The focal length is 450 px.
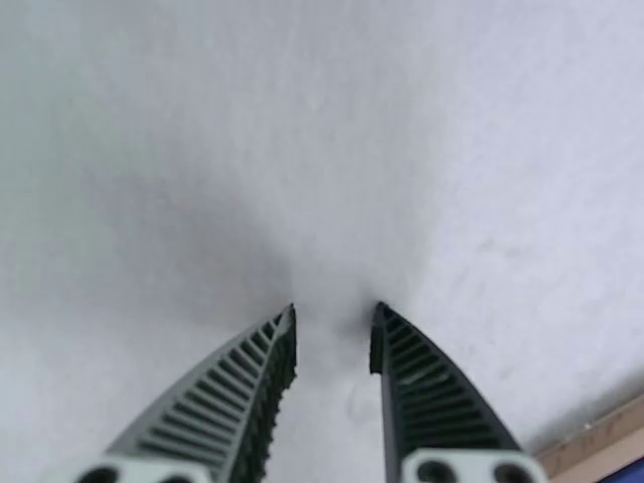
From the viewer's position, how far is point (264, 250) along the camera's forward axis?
0.128m

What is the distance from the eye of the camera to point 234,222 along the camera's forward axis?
0.126 meters

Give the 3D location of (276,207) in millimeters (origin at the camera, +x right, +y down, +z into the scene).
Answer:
(-12, -9, 124)

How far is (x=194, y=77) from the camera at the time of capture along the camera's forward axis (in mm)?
112

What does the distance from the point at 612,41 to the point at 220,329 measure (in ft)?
0.418

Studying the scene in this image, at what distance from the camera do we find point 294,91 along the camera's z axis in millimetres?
112

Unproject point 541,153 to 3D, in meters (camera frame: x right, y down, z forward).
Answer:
(0.056, -0.022, 0.116)

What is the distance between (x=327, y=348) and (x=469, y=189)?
0.063 metres

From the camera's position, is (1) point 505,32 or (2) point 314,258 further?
(2) point 314,258

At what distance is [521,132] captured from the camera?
114 millimetres

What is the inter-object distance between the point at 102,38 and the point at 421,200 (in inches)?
3.48

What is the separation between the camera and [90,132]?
0.118m

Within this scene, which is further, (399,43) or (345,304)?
(345,304)

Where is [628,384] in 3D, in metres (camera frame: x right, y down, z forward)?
(0.094, 0.044, 0.140)

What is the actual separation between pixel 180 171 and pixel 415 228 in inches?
2.55

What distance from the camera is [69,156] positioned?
4.77 inches

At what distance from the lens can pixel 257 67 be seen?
0.110 meters

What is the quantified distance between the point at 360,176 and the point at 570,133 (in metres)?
0.053

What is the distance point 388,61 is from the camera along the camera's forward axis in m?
0.109

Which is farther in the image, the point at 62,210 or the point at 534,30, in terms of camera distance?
the point at 62,210

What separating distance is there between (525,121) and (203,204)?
0.086m
